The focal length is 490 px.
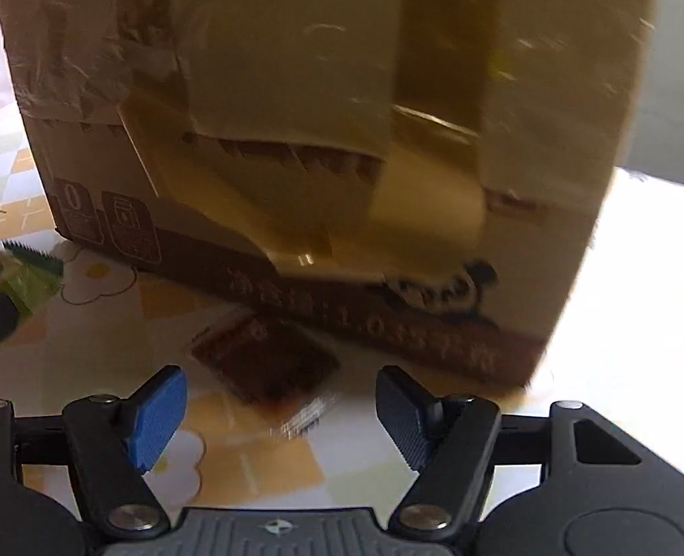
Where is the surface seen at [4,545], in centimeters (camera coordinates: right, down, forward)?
(-3.9, 3.3, 4.3)

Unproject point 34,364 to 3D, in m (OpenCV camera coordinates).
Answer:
(-0.153, 0.046, 0.213)

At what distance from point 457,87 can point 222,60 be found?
8.3 cm

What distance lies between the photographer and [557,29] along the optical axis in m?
0.119

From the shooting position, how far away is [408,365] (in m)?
0.225

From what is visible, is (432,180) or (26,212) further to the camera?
(26,212)

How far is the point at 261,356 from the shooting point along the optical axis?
0.226 m

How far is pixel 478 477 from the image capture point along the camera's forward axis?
70 millimetres

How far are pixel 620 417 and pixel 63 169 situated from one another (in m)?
0.316

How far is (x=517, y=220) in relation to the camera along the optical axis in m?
0.162

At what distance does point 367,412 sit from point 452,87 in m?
0.133

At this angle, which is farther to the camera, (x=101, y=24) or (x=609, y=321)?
(x=609, y=321)

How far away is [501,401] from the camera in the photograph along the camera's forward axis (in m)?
0.210

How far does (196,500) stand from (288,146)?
138 mm

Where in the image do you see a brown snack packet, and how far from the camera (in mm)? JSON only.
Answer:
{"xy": [266, 363], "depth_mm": 223}

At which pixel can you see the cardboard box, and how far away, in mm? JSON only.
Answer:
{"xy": [316, 48], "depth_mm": 148}

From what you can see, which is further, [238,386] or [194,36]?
[238,386]

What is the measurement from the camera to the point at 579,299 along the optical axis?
0.262 metres

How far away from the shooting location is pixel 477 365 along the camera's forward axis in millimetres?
212

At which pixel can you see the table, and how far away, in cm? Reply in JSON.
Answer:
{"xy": [647, 346], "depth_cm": 23.4}
